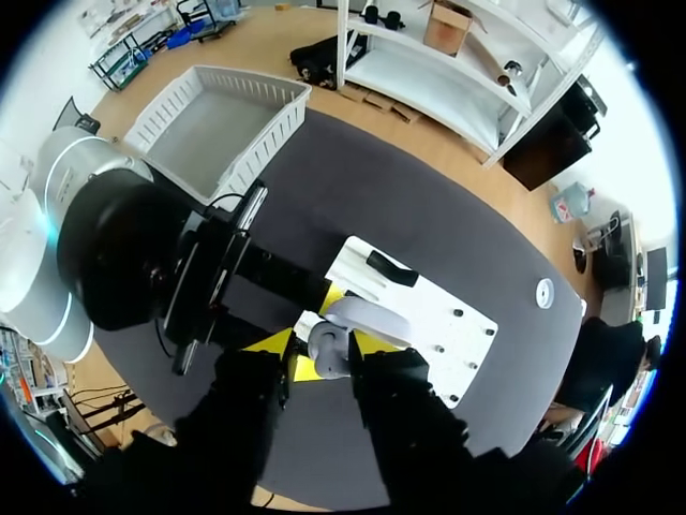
In the comparison between the point at x=226, y=96 and the point at x=448, y=104, the closer to the camera is the point at x=226, y=96.
When the point at x=476, y=99 and the point at x=330, y=155 are compared by distance to the camera, the closer is the point at x=330, y=155.
Of the point at x=452, y=189 and the point at x=498, y=165, the camera is farther from the point at x=498, y=165.
